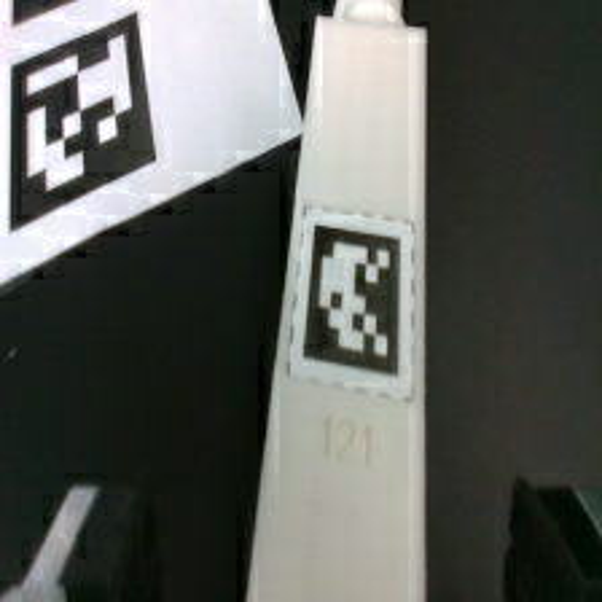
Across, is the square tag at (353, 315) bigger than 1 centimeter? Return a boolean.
true
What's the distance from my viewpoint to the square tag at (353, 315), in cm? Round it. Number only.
9
